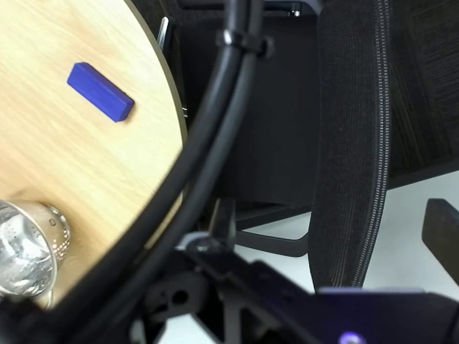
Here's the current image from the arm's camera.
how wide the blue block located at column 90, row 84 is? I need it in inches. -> 2.1 inches
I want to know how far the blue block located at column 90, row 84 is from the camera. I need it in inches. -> 26.1 inches
